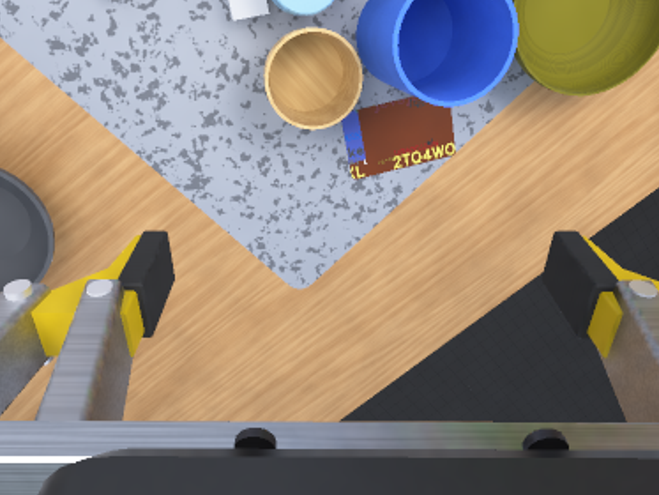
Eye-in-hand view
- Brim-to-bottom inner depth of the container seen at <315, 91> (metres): 0.041 m
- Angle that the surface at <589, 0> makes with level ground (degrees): 0°
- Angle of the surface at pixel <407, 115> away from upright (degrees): 90°
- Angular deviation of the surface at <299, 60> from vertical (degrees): 90°
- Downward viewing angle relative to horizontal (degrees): 63°
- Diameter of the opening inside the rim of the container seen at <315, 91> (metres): 0.059 m
